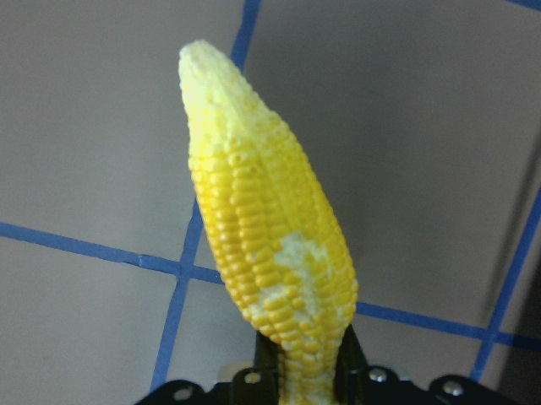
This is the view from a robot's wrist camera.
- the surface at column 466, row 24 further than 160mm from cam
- Yes.
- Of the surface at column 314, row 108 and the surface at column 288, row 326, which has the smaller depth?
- The surface at column 288, row 326.
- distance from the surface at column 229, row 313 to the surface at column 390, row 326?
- 121mm.
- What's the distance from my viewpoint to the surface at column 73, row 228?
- 270mm.
